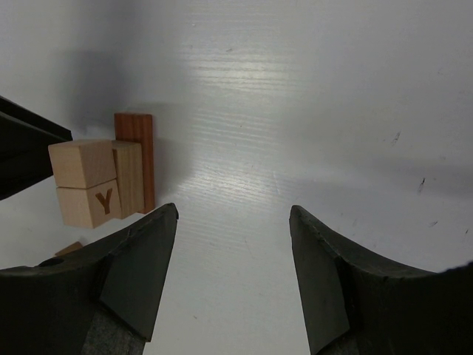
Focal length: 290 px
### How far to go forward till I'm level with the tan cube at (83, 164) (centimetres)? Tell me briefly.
Still 4.8 cm.

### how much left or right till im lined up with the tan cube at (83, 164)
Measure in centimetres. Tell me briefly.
For the tan cube at (83, 164): 10.2 cm to the left.

